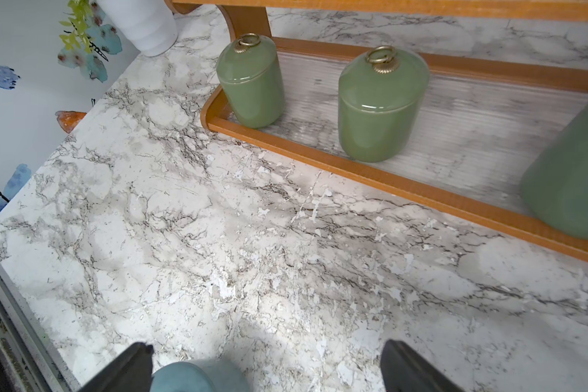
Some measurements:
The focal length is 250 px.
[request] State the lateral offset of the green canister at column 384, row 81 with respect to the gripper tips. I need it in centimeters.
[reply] right by 9.8
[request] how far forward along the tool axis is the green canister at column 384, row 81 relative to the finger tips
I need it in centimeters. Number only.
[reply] 17.1
